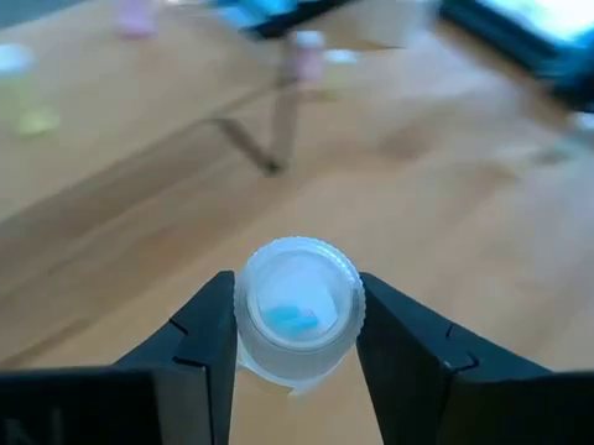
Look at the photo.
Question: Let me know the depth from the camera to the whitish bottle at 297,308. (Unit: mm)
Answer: Roughly 95 mm.

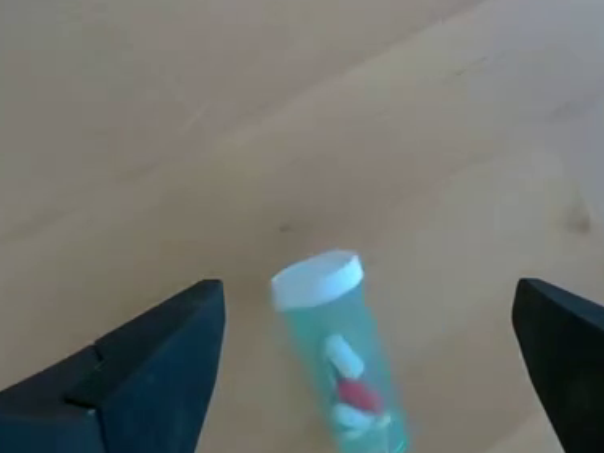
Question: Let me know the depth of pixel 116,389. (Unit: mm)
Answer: Roughly 67 mm.

